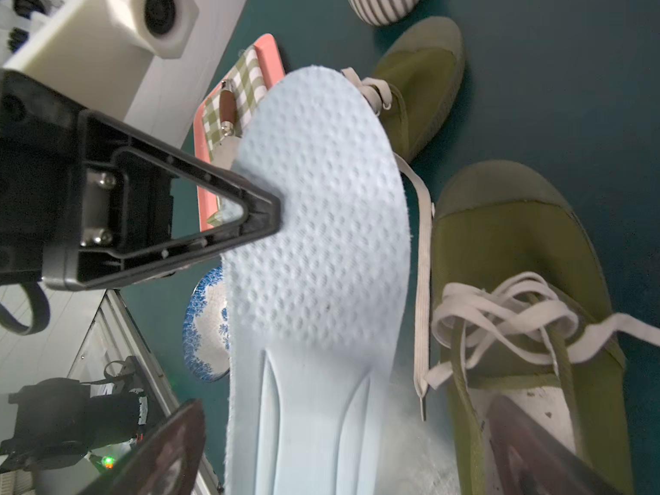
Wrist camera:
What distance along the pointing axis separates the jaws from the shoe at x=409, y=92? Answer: 231 mm
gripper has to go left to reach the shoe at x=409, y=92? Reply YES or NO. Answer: NO
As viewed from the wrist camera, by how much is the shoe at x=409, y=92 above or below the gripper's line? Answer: 92 mm up
